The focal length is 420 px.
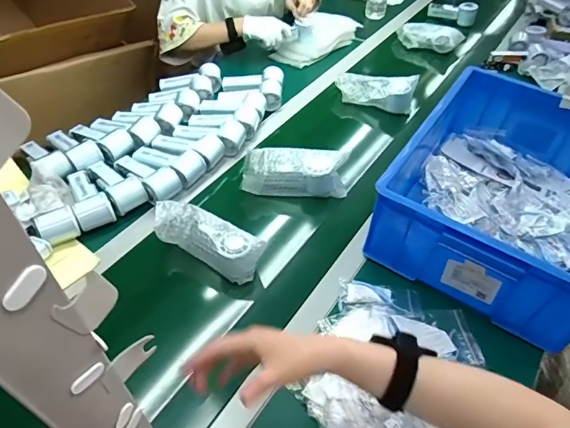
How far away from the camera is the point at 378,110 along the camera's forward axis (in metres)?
1.048

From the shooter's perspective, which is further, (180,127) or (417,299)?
(180,127)

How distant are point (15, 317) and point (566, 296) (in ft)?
2.020

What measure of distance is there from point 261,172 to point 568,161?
2.039ft

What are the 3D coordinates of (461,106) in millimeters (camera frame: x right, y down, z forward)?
(386, -235, 919)

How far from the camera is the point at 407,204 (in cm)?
60.2

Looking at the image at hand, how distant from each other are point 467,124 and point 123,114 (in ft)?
2.546

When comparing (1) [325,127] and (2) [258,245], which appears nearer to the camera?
(2) [258,245]

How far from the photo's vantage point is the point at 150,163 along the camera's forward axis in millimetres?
848

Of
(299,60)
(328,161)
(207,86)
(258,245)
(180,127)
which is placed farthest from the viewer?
(299,60)

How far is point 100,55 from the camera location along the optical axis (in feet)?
3.916

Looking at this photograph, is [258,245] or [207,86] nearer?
[258,245]

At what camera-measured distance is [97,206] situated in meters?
0.734

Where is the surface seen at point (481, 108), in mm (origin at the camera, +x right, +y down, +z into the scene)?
(422, -226, 900)

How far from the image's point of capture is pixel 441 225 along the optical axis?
58.7 centimetres

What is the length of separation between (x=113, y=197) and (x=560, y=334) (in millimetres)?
742

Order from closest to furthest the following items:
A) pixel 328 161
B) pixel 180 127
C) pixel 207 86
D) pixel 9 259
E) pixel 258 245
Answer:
pixel 9 259 → pixel 258 245 → pixel 328 161 → pixel 180 127 → pixel 207 86

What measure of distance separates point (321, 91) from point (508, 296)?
0.676m

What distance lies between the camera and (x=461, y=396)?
0.377 meters

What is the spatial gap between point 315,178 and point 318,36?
56.8 cm

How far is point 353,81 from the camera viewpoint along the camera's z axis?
106.2 cm

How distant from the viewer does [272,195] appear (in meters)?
0.830

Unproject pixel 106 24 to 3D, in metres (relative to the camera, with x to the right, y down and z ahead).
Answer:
(-0.523, -0.556, 1.230)
